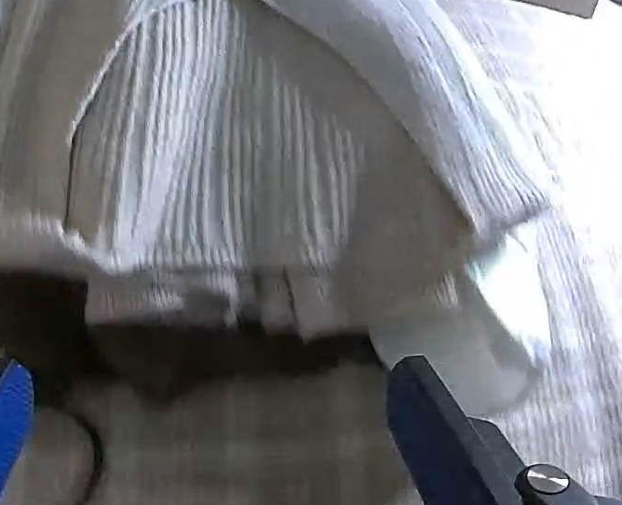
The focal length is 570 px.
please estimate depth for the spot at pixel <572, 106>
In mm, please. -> Its depth is about 403 mm.
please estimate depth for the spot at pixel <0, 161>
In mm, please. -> Its depth is about 176 mm.
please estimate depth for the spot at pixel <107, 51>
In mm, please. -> Its depth is about 186 mm.
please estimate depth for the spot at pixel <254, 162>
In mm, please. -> Its depth is about 211 mm.
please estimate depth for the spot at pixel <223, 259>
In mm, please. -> Its depth is about 204 mm.
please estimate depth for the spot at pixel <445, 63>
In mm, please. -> Its depth is about 236 mm.
